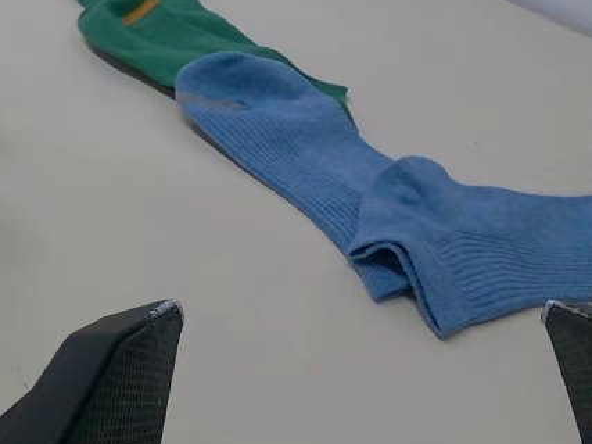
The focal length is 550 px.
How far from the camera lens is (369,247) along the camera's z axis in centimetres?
24.7

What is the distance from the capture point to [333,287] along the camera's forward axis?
9.48 inches

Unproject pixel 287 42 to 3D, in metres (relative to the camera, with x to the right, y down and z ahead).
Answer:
(-0.006, -0.142, 0.440)

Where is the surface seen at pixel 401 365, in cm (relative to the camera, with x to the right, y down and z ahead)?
(4.2, 5.7, 21.1)

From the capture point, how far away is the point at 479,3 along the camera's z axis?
615 mm

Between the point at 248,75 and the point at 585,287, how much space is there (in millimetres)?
228

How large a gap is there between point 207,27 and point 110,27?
7.2 cm

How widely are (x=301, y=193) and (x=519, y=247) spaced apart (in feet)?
0.38

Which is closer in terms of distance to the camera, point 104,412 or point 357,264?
point 104,412

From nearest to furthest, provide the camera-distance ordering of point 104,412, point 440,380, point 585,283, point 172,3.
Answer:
point 104,412, point 440,380, point 585,283, point 172,3

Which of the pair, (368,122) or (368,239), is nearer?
(368,239)

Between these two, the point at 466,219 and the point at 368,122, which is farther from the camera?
the point at 368,122

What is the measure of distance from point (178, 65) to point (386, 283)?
0.20 m

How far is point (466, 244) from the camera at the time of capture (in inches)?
10.28

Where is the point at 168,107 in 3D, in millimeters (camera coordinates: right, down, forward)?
(-77, -69, 338)

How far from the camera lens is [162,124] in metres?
0.32

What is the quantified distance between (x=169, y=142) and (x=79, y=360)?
0.25 m

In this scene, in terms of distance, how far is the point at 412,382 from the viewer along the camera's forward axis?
8.12 inches

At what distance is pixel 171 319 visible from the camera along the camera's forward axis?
0.324 feet

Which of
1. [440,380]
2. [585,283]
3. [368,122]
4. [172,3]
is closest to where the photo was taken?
[440,380]

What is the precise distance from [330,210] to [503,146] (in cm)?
15.8

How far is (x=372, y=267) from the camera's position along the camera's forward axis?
0.809ft

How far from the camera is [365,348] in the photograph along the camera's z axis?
216 millimetres
